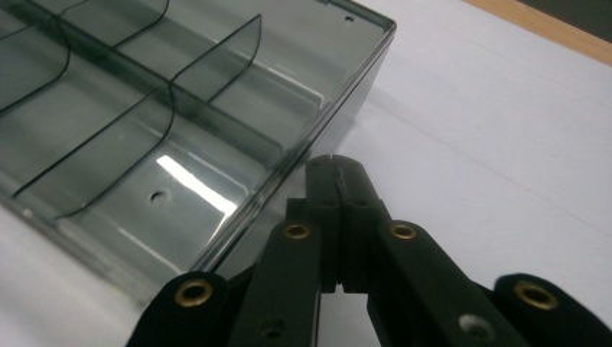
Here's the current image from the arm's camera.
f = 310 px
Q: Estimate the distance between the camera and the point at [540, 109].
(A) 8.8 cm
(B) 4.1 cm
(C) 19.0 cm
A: C
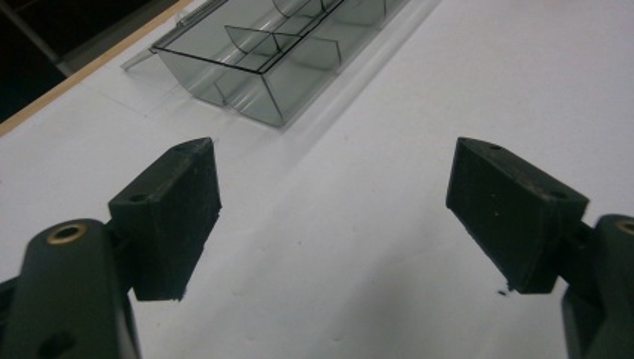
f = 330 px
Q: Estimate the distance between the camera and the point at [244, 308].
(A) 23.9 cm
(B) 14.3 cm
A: B
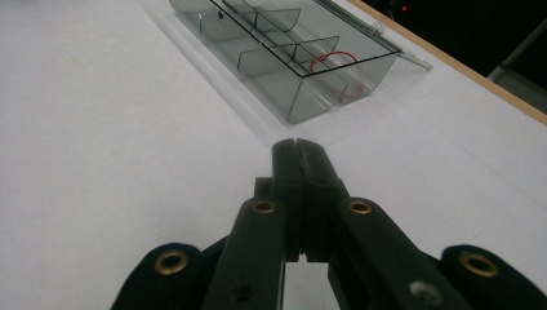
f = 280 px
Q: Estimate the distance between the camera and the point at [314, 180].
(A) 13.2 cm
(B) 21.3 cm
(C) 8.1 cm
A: C
